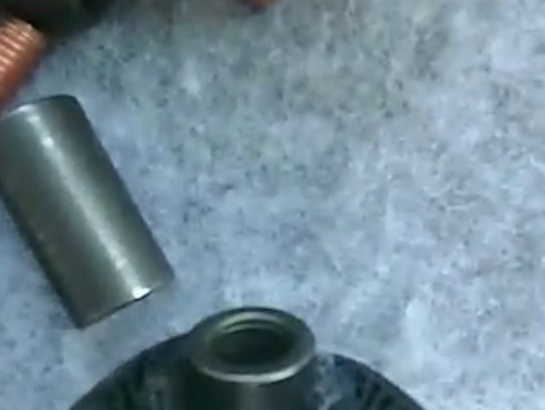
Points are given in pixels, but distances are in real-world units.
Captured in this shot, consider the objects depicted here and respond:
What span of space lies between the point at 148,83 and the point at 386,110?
41 millimetres

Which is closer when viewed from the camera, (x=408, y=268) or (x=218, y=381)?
(x=218, y=381)

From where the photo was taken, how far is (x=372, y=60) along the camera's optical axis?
5.20 inches

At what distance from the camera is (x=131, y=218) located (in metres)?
0.123

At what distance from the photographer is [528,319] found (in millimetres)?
129

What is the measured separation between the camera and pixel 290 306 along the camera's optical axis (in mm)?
133

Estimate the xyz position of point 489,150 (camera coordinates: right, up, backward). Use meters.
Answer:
(0.037, 0.009, -0.129)

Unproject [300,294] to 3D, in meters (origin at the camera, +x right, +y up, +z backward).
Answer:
(0.005, -0.015, -0.133)

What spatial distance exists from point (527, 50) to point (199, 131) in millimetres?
58

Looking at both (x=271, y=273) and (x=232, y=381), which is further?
(x=271, y=273)

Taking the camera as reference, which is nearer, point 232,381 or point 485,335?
point 232,381

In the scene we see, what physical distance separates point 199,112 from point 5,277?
0.143 ft

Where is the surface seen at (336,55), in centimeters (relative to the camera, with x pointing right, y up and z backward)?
(1.1, 2.6, -13.3)

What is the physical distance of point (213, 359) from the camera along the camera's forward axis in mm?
108

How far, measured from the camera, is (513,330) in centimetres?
12.9

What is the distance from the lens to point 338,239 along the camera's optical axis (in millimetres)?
132

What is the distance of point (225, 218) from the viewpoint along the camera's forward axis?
0.135 metres

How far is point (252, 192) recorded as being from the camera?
13.4 centimetres

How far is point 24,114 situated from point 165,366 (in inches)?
1.73

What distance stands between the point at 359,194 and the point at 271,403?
42 mm
